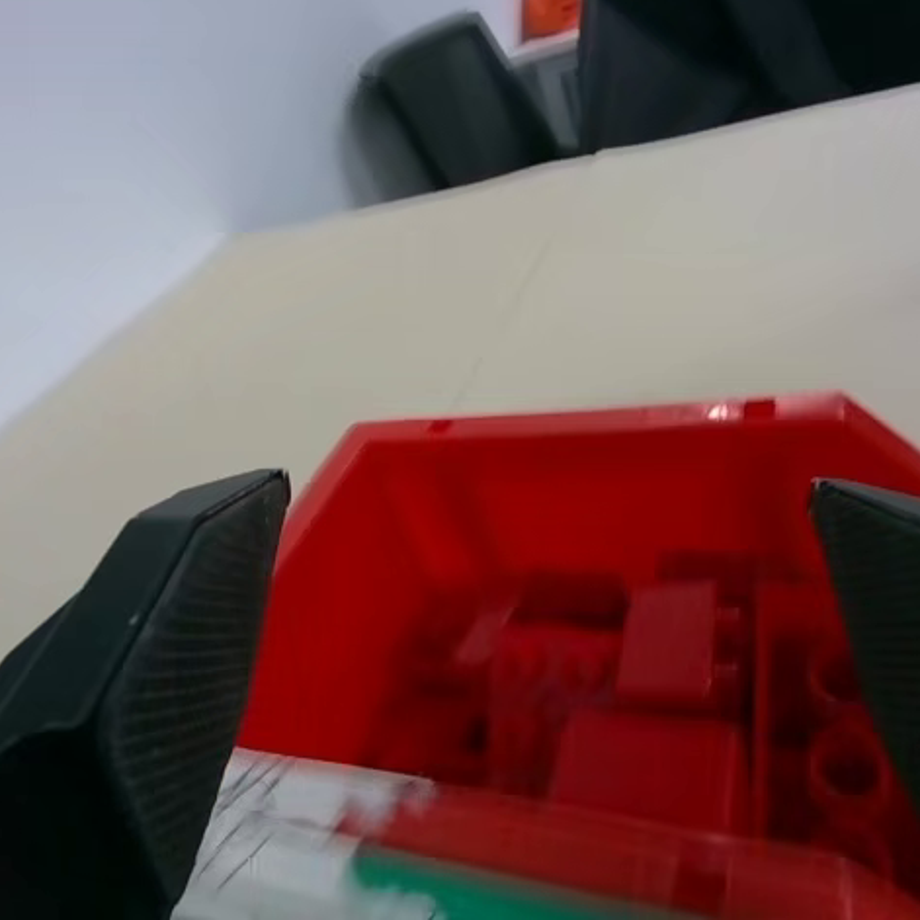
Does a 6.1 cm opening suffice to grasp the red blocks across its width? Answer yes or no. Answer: yes
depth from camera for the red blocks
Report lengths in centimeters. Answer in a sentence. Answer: From where the picture was taken, the red blocks is about 17.5 cm away.
